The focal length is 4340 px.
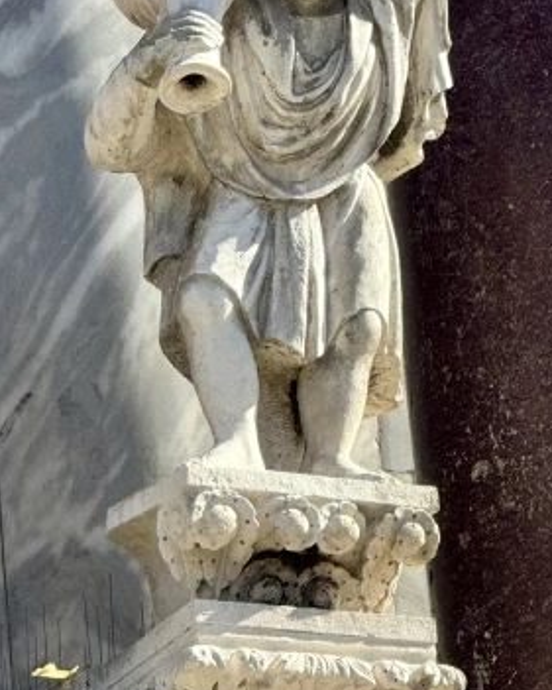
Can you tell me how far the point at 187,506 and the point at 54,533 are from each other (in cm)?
197

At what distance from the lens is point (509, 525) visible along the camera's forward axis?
10966 millimetres

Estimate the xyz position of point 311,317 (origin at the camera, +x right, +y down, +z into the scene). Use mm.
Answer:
(83, -64, 10125)

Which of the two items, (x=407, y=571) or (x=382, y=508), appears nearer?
(x=382, y=508)

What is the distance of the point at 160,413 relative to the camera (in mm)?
11797

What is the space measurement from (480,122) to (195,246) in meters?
1.48

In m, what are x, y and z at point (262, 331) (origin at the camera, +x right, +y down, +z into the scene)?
(-0.03, -0.03, 10.10)

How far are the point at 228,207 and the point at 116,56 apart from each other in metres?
2.18

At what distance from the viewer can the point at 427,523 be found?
983cm

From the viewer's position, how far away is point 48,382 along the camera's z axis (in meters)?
11.8

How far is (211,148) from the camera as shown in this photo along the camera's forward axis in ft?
33.7

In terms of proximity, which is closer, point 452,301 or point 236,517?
point 236,517

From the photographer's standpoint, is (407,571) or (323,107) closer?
(323,107)

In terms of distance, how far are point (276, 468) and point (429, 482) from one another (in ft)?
3.84

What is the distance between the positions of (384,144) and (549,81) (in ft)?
3.51

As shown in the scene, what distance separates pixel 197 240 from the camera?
10226 mm

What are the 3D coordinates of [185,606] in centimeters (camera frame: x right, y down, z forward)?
(-20, 58, 958)

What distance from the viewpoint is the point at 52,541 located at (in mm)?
11524

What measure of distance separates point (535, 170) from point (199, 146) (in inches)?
51.7

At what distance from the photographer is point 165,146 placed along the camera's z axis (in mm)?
10347

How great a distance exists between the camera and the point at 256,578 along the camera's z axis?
31.9 feet
